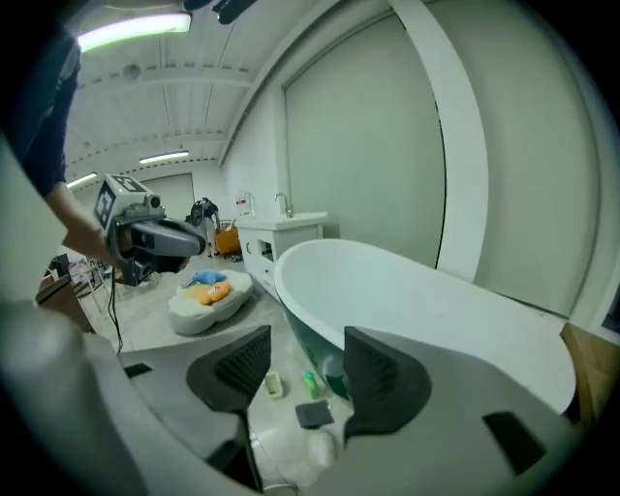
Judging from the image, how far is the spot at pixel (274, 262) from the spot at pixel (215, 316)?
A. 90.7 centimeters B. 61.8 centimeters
B
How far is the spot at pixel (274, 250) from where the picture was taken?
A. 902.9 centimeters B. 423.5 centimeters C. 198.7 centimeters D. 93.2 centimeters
D
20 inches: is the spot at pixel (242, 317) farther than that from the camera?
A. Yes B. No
A
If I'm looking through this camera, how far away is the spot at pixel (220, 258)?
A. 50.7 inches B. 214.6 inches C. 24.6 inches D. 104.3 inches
D
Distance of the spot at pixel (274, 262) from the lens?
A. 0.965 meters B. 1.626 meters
A
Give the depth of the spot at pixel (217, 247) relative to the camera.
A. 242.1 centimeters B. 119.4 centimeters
A
